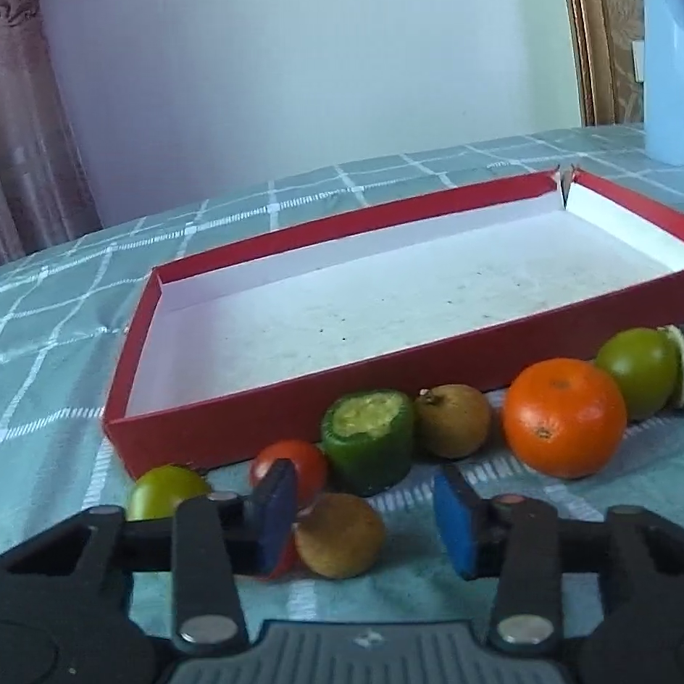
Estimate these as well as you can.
A grasp on the small brown round fruit near <340, 534> requires a jaw opening of about 0.025 m.
